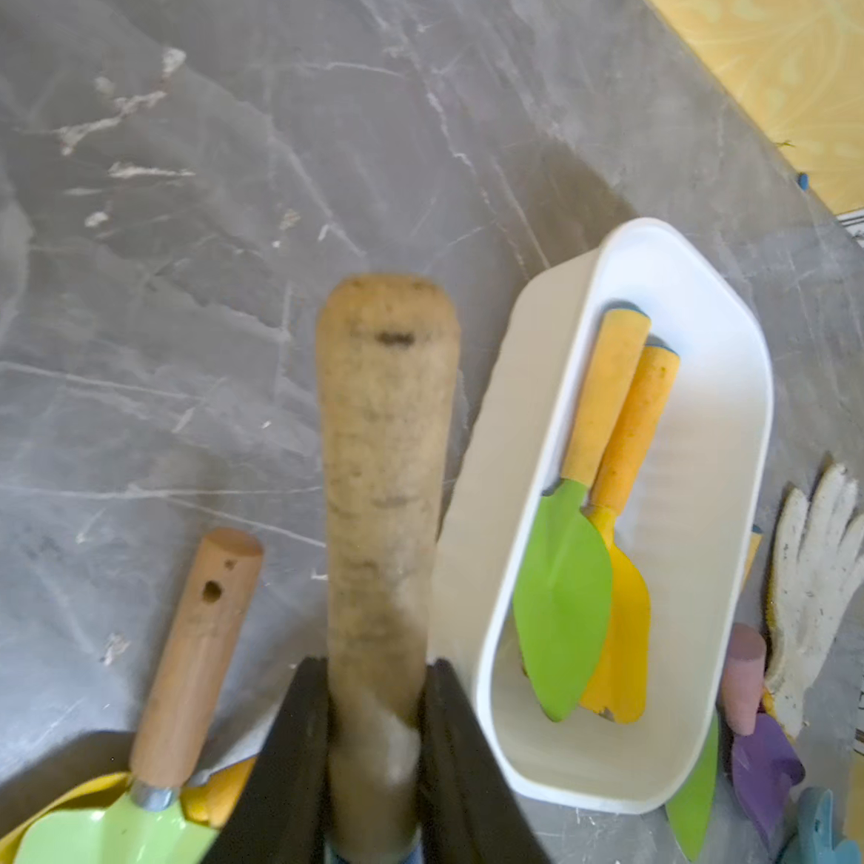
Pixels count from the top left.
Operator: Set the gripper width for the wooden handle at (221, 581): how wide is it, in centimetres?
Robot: 2.2 centimetres
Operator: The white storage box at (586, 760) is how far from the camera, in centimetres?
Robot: 22.9 centimetres
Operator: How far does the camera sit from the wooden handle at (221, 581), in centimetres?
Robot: 16.6 centimetres
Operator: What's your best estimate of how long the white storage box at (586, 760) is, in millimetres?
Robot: 243 millimetres
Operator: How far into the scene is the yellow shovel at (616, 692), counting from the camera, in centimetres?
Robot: 25.6 centimetres
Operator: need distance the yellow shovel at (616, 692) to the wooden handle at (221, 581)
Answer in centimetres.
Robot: 21.6 centimetres
